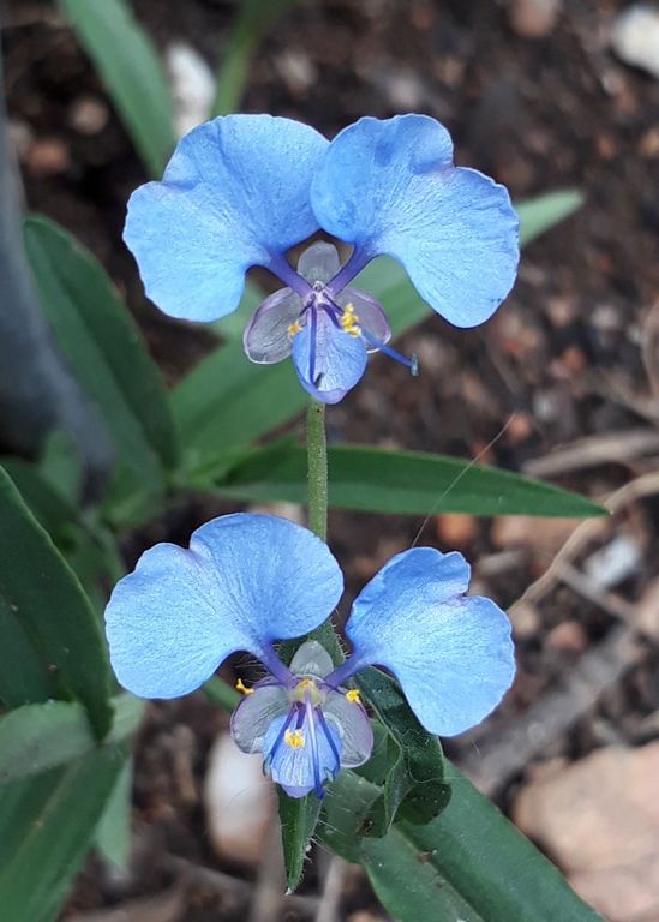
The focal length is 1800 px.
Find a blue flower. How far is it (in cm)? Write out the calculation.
Location: (293, 603)
Edge pixels: (109, 610), (513, 671)
Apparent span = sqrt((513 - 109)**2 + (671 - 610)**2) = 409 px
Actual span ~ 2.4 cm
Depth = focal length * actual span / apparent span = 1800 * 2.4 / 409 = 10.6 cm
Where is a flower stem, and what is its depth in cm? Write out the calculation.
Location: (318, 506)
Edge pixels: (313, 400), (335, 662)
Apparent span = sqrt((335 - 313)**2 + (662 - 400)**2) = 263 px
Actual span ~ 1.6 cm
Depth = focal length * actual span / apparent span = 1800 * 1.6 / 263 = 11.0 cm
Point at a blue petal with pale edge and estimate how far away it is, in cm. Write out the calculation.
Location: (216, 602)
Edge pixels: (111, 652), (327, 549)
Apparent span = sqrt((327 - 111)**2 + (652 - 549)**2) = 239 px
Actual span ~ 1.4 cm
Depth = focal length * actual span / apparent span = 1800 * 1.4 / 239 = 10.5 cm
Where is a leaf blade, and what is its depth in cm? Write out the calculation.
Location: (102, 348)
Edge pixels: (35, 216), (160, 480)
Apparent span = sqrt((160 - 35)**2 + (480 - 216)**2) = 292 px
Actual span ~ 2.6 cm
Depth = focal length * actual span / apparent span = 1800 * 2.6 / 292 = 16.0 cm
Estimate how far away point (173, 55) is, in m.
0.220
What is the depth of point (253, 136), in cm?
10.4
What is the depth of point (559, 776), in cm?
19.5
